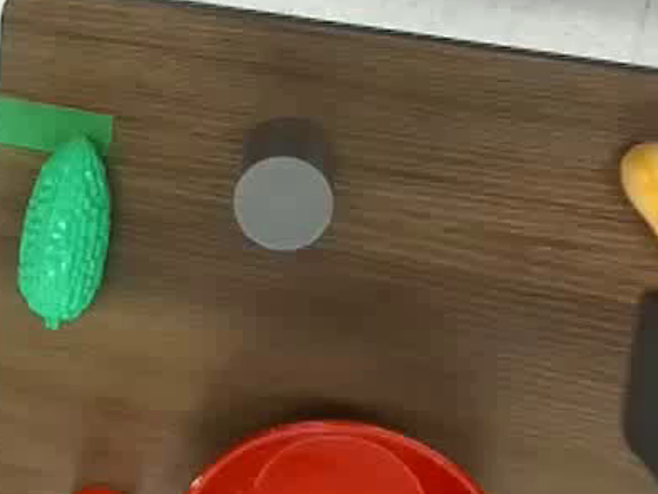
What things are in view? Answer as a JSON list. ["green toy corn cob", "green strip", "grey cylinder", "red round dish", "yellow-orange object", "dark object at the right edge", "small red object", "wood-grain surface"]
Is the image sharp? No, it looks rather soft and slightly blurry.
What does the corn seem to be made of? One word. Plastic
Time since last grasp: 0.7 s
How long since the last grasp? 0.7 s
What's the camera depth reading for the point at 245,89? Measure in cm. 58.6 cm
